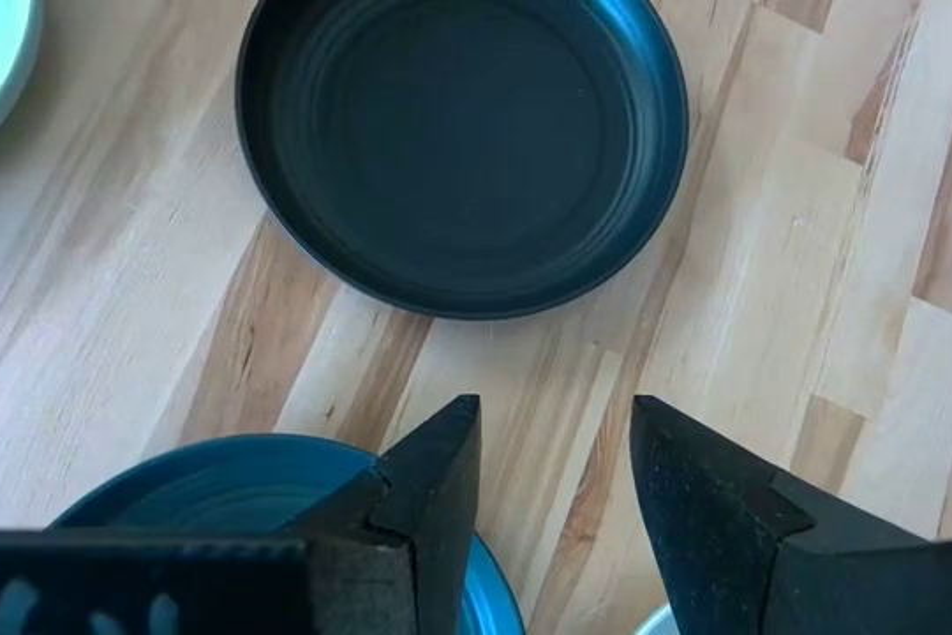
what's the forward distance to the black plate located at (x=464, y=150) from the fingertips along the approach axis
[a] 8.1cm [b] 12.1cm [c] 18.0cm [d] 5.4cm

c

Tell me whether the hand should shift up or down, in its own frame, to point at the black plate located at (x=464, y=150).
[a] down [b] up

b

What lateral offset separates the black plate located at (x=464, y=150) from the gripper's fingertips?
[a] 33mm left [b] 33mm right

a

